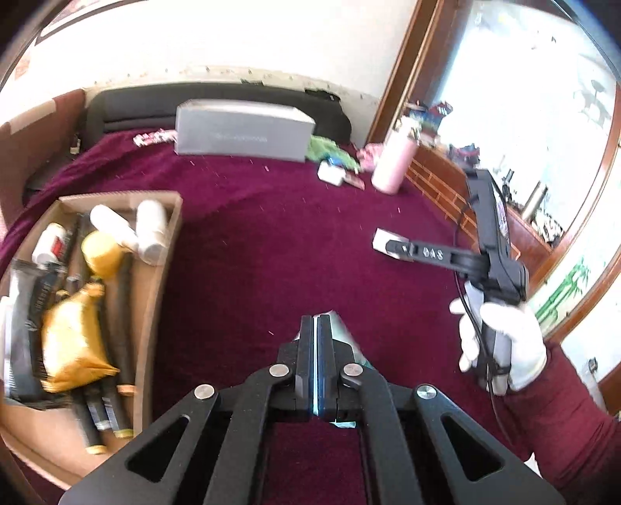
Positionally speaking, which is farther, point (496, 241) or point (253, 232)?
point (253, 232)

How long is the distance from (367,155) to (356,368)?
627mm

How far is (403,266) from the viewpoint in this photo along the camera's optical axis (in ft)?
1.05

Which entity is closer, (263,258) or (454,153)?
(263,258)

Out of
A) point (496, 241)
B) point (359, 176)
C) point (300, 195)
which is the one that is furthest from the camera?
point (359, 176)

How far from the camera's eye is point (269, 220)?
1.019 ft

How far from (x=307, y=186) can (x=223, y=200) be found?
161 mm

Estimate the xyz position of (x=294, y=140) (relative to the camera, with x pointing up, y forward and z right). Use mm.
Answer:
(257, 454, -37)

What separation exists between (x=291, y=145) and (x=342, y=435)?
1.633 ft

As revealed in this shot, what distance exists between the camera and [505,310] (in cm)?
15.4

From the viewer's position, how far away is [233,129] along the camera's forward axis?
15.60 inches

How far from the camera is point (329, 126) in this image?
137.9cm

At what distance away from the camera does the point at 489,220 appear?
17.1 cm

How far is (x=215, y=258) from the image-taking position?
0.23 metres

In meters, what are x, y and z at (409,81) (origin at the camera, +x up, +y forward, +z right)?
(1.215, 1.152, 0.656)

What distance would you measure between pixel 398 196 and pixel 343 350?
50.2cm

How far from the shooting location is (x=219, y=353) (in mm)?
167
